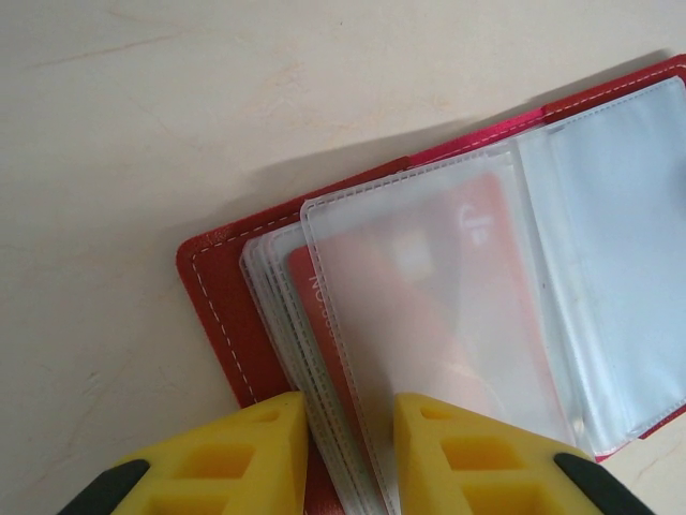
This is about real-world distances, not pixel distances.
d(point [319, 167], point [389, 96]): 25 millimeters
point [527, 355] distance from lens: 114 millimeters
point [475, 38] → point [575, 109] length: 35 millimeters
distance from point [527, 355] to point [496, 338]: 12 millimeters
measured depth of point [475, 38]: 110 millimeters
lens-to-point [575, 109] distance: 117 millimeters
